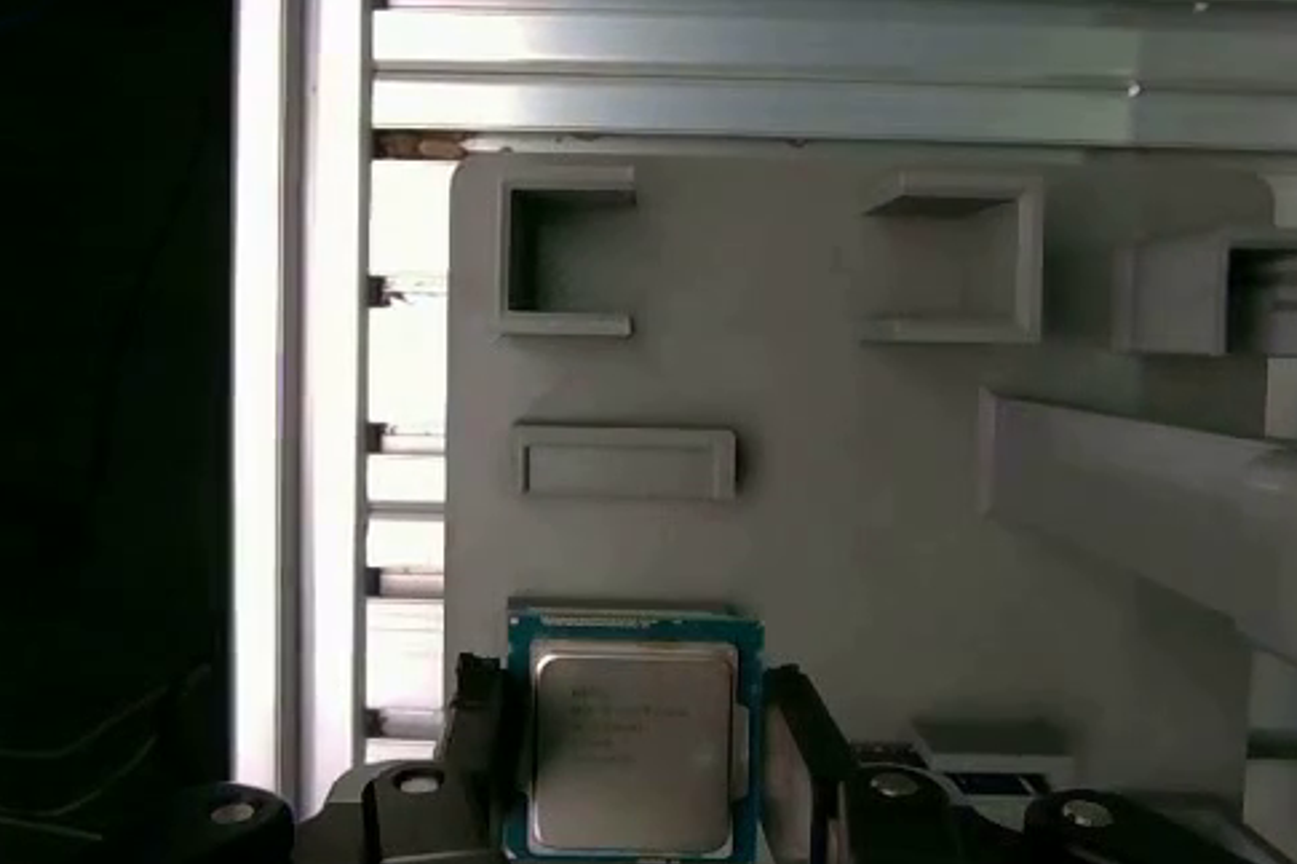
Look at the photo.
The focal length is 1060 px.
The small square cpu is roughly 1.3 in across.
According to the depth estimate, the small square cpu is 6.1 in from the camera.
